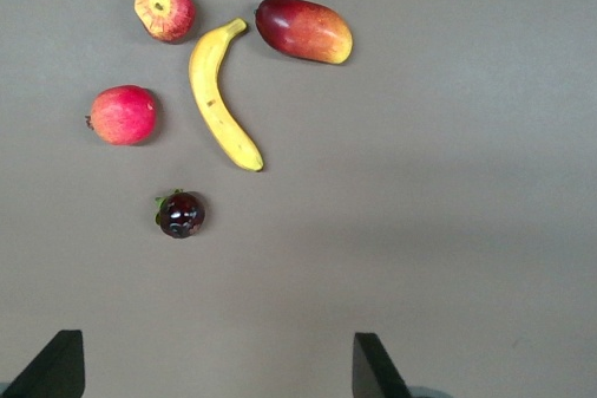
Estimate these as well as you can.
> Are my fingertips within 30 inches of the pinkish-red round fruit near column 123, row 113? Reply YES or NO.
YES.
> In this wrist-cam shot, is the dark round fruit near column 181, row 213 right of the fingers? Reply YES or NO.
NO.
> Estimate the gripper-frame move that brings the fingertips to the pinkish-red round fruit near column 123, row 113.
Left 5.4 inches, up 4.4 inches, forward 15.4 inches.
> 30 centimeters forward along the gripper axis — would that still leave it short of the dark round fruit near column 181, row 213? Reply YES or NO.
YES.
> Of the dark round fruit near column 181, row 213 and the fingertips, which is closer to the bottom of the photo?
The fingertips.
